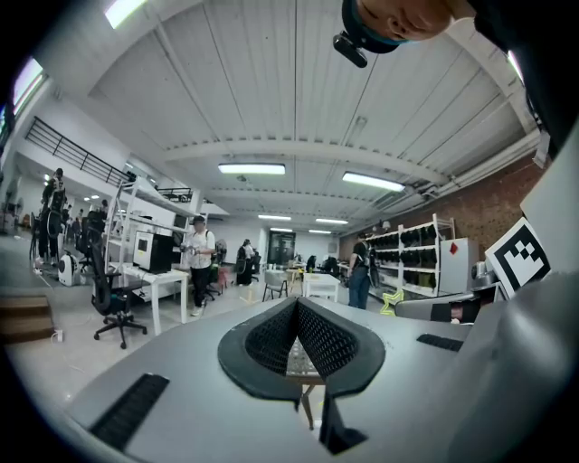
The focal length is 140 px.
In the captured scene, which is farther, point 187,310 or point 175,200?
point 175,200

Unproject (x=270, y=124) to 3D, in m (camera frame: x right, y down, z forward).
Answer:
(-0.298, -1.467, 1.586)

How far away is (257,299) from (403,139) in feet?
13.503

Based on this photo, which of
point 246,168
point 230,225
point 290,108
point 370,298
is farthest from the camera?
point 230,225

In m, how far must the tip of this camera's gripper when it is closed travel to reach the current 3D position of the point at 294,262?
5.540

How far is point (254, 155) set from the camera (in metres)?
2.282

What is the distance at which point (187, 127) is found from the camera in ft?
4.893

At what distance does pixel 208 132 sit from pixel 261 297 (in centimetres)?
353.5

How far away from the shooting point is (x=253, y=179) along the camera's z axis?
3145mm

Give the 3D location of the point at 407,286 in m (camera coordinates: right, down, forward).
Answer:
(2.442, 1.180, 2.285)

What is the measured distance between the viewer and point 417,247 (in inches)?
86.55

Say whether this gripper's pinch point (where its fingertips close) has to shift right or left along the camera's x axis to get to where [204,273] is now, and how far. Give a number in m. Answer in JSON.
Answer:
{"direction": "left", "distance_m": 1.452}

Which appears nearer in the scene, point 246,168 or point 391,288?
point 246,168

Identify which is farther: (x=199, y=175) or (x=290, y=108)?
(x=199, y=175)

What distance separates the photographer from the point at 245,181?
2496 mm

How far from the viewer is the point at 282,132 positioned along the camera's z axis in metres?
1.726

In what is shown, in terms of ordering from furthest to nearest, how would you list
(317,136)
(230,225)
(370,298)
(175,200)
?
(175,200)
(230,225)
(370,298)
(317,136)

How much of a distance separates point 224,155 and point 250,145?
2.532ft

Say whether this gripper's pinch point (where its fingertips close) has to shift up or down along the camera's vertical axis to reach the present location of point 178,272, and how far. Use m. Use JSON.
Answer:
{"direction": "down", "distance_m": 0.518}

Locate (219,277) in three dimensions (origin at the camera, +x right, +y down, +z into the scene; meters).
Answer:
(-1.747, 1.105, 2.941)

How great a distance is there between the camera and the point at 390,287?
2.730 metres

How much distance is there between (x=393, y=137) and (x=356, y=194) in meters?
2.050

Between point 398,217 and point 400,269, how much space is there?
1.763m

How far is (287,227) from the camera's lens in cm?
538.7

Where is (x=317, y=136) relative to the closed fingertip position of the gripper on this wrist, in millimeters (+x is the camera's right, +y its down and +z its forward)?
(346, -1437, 1631)

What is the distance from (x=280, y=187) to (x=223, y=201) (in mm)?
2336

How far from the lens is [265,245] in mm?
5729
